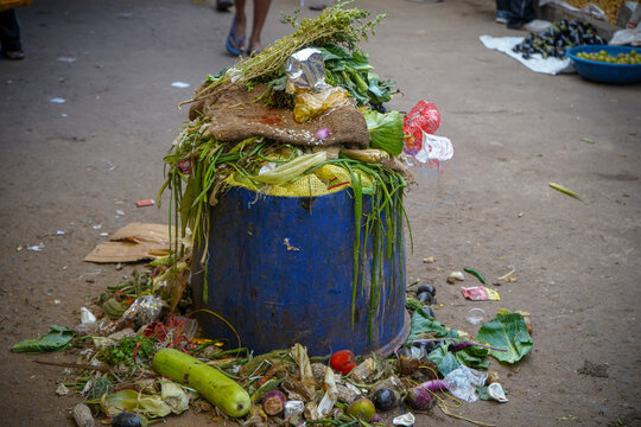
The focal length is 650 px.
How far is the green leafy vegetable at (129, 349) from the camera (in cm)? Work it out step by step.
Edge pixels: (98, 359), (155, 343)
Actual size ≈ 25.1 cm
Apparent size = √((155 − 98)² + (359 − 343)²) = 59 px
Depth = focal length × actual size ÷ apparent size = 650 × 25.1 ÷ 59 = 276.5 cm
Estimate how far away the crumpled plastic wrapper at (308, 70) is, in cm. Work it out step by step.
Edge pixels: (309, 47), (309, 90)
Actual size ≈ 17.2 cm
Apparent size = 90 − 47 = 43 px
Depth = focal length × actual size ÷ apparent size = 650 × 17.2 ÷ 43 = 260.0 cm
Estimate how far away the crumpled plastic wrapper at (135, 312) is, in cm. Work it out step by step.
Edge pixels: (109, 329), (165, 301)
Actual size ≈ 28.5 cm
Apparent size = √((165 − 109)² + (329 − 301)²) = 63 px
Depth = focal length × actual size ÷ apparent size = 650 × 28.5 ÷ 63 = 294.0 cm
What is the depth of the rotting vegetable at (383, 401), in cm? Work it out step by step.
Edge pixels: (372, 399), (398, 399)
Actual size ≈ 10.8 cm
Apparent size = 398 − 372 = 26 px
Depth = focal length × actual size ÷ apparent size = 650 × 10.8 ÷ 26 = 270.0 cm
